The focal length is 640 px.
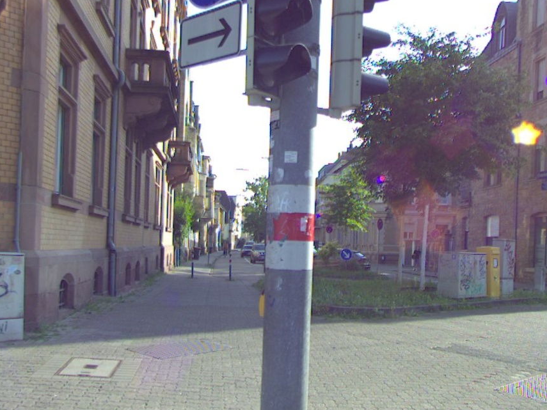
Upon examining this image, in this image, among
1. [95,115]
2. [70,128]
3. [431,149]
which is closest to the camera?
[70,128]

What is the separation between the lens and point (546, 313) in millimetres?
13302

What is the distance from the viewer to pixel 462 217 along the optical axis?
133 feet

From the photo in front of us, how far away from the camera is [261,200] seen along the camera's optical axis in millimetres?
76230

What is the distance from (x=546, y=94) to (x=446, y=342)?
25576 millimetres

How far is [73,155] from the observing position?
10.6 meters

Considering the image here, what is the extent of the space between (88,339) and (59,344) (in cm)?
47

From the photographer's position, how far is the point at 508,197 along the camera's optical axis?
3428cm

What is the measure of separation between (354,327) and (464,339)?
164 cm

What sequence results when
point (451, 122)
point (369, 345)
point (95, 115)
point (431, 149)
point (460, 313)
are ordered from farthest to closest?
point (431, 149) > point (451, 122) > point (95, 115) > point (460, 313) > point (369, 345)

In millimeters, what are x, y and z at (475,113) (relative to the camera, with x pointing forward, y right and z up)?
(16847, 5188, 2253)

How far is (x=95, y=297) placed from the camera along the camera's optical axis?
40.5ft

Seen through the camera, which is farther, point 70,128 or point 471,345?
point 70,128

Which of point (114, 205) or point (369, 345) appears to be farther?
point (114, 205)

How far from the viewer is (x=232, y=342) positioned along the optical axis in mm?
8098

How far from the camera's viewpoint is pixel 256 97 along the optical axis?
137 inches

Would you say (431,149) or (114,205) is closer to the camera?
(114,205)

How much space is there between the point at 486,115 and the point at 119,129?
9811 mm

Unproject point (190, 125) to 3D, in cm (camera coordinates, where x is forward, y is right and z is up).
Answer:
(4410, -581, 528)

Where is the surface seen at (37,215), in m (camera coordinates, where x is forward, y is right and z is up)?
(8.36, -3.16, -0.14)

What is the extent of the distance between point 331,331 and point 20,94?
532cm

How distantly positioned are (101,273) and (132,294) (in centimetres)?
155

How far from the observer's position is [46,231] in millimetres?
8803
